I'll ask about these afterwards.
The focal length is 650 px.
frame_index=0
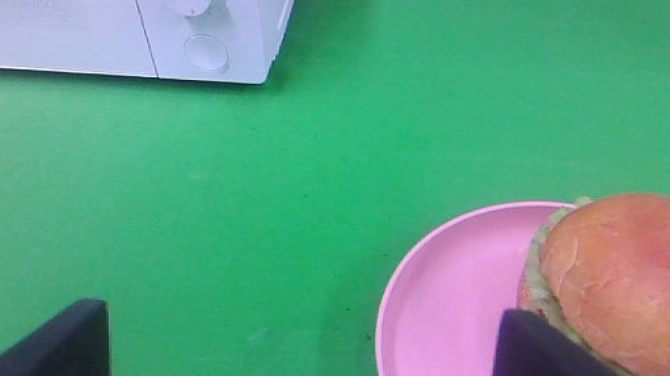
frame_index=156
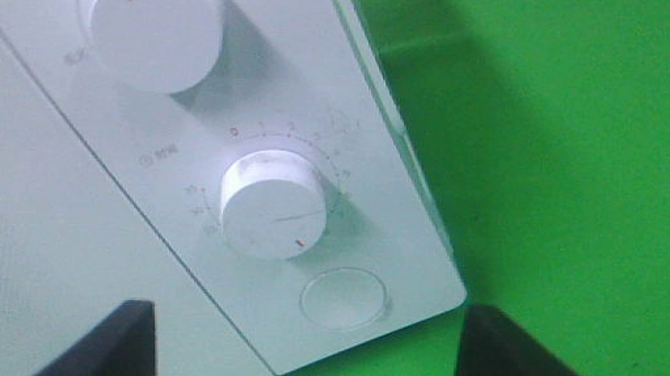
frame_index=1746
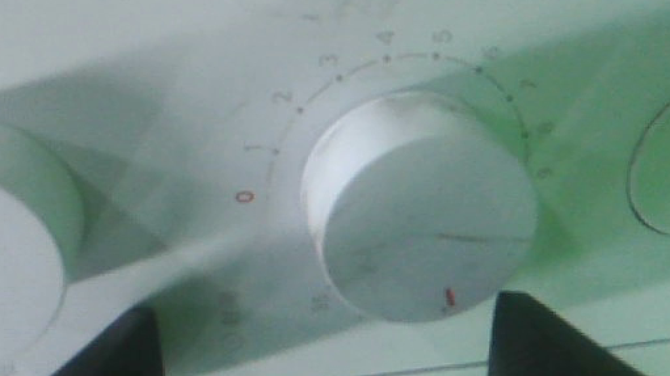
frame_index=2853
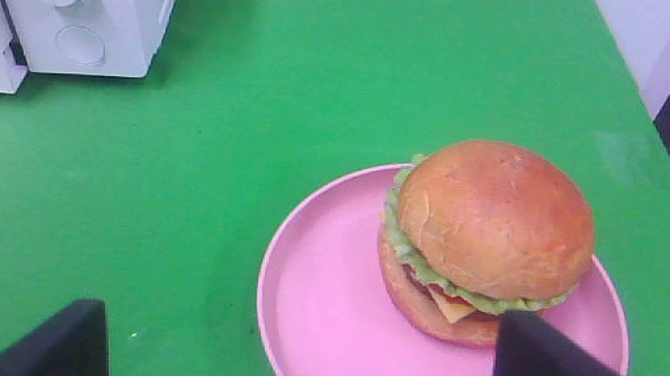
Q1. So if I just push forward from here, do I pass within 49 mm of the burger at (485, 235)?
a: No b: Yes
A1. a: No

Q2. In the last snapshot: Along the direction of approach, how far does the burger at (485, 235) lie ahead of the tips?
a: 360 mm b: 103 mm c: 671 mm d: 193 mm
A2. d: 193 mm

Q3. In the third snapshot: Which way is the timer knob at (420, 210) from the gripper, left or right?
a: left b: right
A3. b: right

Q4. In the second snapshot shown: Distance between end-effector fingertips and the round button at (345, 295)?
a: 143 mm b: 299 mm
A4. a: 143 mm

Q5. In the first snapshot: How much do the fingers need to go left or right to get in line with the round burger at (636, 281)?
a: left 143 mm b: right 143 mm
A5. b: right 143 mm

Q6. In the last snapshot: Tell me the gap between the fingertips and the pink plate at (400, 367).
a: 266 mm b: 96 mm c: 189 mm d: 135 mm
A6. a: 266 mm

